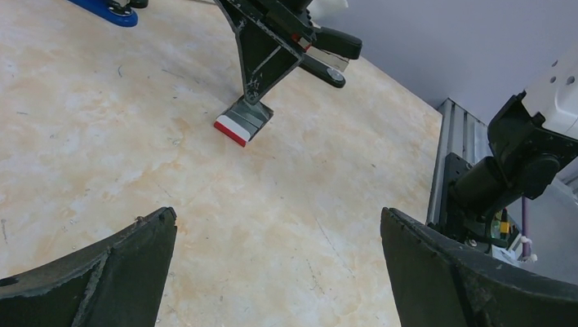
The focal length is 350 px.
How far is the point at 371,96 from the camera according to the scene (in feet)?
1.879

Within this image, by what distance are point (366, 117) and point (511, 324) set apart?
0.471m

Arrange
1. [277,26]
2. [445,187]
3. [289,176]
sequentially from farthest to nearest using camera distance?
[445,187]
[289,176]
[277,26]

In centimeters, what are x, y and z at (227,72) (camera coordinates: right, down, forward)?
(-7.6, -11.0, 43.1)

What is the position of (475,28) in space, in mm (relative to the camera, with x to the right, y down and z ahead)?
(337, -244, 651)

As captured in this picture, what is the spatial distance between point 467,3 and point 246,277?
2.059ft

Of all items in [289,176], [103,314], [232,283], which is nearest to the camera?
[103,314]

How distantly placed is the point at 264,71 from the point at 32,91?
0.655ft

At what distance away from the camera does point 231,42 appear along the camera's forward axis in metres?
0.481

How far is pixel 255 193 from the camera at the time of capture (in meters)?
0.326

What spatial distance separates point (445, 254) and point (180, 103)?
0.315 meters

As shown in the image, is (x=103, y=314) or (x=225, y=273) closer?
(x=103, y=314)

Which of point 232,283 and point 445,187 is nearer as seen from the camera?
point 232,283

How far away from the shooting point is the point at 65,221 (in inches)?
9.07

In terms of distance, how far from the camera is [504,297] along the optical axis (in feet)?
0.228

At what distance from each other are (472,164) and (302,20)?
1.337 feet

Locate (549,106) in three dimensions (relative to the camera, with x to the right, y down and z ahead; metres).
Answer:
(0.258, -0.057, 0.357)

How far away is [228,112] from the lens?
0.368 meters

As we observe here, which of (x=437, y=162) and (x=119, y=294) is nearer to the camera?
(x=119, y=294)

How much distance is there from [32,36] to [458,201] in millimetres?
508

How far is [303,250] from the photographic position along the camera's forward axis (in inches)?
12.18

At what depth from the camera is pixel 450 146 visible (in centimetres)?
58.6

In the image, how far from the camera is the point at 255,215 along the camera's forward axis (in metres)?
0.310
